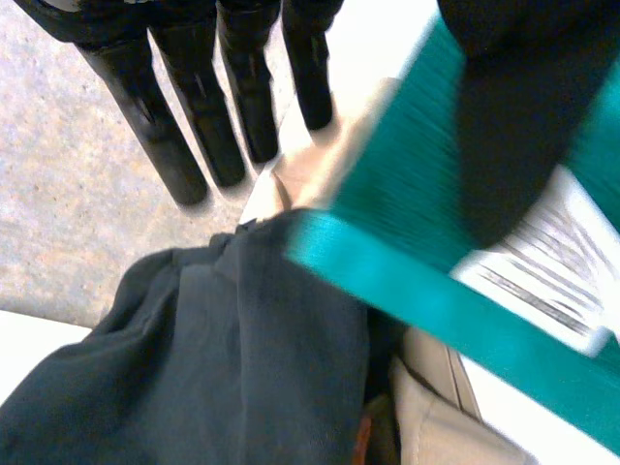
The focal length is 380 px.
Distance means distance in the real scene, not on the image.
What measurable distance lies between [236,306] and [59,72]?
454 mm

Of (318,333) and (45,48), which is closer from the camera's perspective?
(318,333)

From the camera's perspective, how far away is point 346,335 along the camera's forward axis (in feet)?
0.460

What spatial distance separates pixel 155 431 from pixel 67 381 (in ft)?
0.185

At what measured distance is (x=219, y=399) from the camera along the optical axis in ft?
0.608

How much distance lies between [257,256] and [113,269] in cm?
48.5

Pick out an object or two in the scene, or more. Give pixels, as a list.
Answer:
- white printed label (542, 281)

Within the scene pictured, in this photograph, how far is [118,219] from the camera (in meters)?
0.538

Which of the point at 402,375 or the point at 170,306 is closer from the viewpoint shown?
the point at 402,375

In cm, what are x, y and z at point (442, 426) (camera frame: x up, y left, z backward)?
(-7.1, -4.9, -14.0)

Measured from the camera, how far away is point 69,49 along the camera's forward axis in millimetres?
458

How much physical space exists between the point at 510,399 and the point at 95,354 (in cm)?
21.8

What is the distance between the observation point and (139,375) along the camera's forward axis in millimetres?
224

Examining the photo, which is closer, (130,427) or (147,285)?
(130,427)

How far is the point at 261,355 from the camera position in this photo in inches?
5.13

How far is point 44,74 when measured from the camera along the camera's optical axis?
1.501 ft

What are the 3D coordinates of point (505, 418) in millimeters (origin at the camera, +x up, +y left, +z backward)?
(-69, -74, -143)

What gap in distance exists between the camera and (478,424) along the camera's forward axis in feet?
0.454
